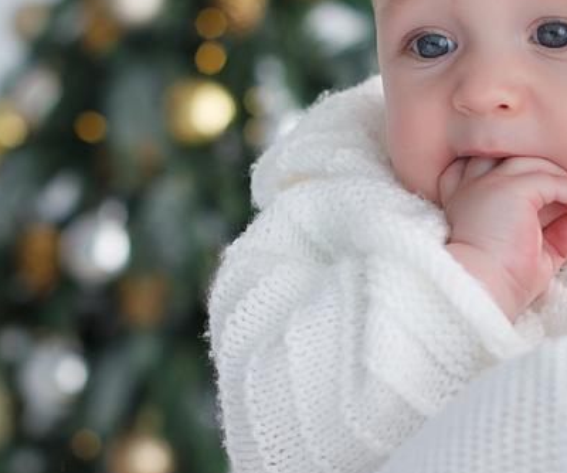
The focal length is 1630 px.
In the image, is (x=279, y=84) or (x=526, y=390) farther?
(x=279, y=84)

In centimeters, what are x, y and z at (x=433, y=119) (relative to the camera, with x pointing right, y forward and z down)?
(10, 111, -8)

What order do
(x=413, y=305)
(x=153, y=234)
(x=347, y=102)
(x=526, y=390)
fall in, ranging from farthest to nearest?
1. (x=153, y=234)
2. (x=347, y=102)
3. (x=413, y=305)
4. (x=526, y=390)

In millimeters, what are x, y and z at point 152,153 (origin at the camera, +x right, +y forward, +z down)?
(-189, 2393, -120)

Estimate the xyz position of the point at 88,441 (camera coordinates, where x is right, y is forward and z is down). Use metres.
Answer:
(-0.30, 2.57, 0.32)

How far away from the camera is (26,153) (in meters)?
2.56

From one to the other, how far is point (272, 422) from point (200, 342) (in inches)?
57.9

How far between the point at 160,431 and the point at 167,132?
0.44m

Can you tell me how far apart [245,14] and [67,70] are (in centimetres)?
31

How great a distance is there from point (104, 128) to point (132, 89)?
0.50ft

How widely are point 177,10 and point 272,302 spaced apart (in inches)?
57.8

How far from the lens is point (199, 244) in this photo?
2354 mm

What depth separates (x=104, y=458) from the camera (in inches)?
99.0

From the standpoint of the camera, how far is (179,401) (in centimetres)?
239

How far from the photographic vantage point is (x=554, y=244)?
1.12 metres

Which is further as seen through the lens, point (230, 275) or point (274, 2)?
point (274, 2)

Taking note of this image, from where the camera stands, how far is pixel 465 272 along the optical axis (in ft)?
3.22

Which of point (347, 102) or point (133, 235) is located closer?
point (347, 102)

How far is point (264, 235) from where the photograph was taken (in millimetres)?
1104

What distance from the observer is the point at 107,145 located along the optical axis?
2.47 m

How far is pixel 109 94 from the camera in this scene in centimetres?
243

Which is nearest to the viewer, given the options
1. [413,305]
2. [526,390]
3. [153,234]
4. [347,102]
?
[526,390]

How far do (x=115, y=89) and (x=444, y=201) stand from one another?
136 centimetres
